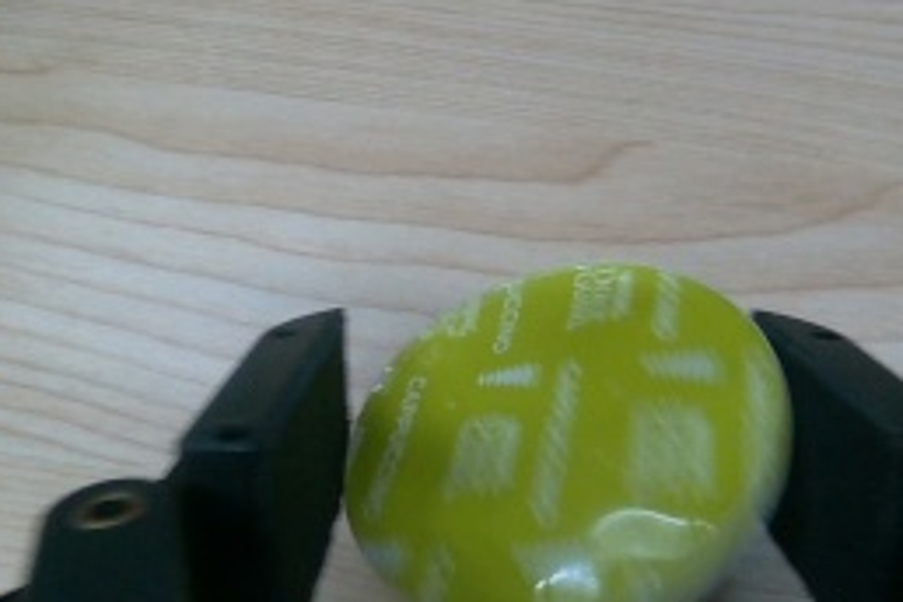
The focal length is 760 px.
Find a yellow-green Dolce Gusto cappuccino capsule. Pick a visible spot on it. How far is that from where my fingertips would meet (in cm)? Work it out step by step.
Where the fingertips would meet: pixel (527, 379), depth ≈ 11.2 cm
Yellow-green Dolce Gusto cappuccino capsule: pixel (568, 449), depth ≈ 7.7 cm
Ahead = object depth - fingertip depth = 7.7 - 11.2 = -3.5 cm
Right of the fingertips ≈ 0.1 cm
Down from the fingertips ≈ 0.5 cm
Straight-line distance = sqrt(ahead^2 + right^2 + down^2) = sqrt((-3.5)^2 + 0.1^2 + 0.5^2) = 3.5 cm
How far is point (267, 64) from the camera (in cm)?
17.2
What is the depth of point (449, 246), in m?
0.146
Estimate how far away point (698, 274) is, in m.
0.141
